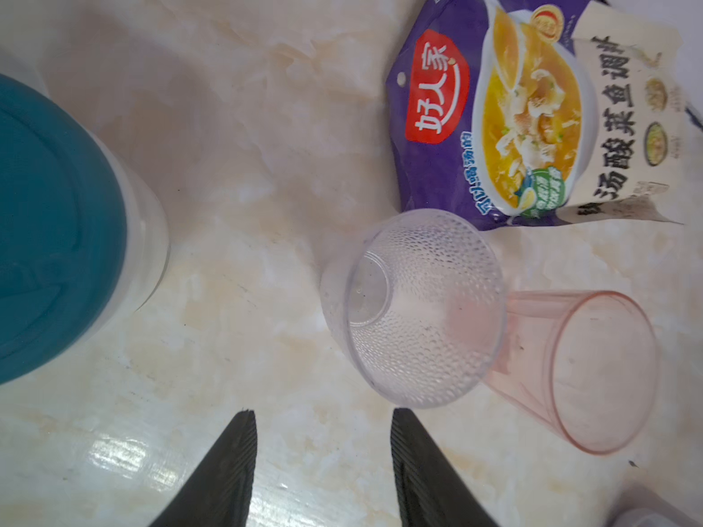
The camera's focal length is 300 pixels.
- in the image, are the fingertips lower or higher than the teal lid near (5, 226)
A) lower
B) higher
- A
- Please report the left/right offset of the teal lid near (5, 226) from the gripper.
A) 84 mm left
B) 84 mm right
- A
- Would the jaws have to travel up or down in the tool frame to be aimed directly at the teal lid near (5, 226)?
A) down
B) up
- B
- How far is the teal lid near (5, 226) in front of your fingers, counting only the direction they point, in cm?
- 1.6 cm
